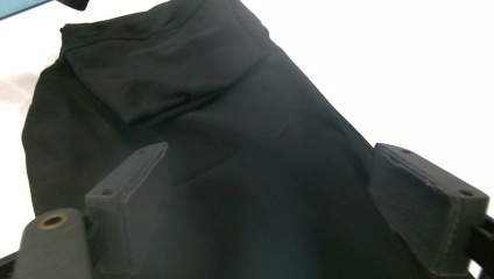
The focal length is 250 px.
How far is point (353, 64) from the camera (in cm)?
22.0
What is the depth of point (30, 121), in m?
0.19
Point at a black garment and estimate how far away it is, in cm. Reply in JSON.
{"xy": [175, 74], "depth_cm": 21.3}
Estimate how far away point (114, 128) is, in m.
0.19
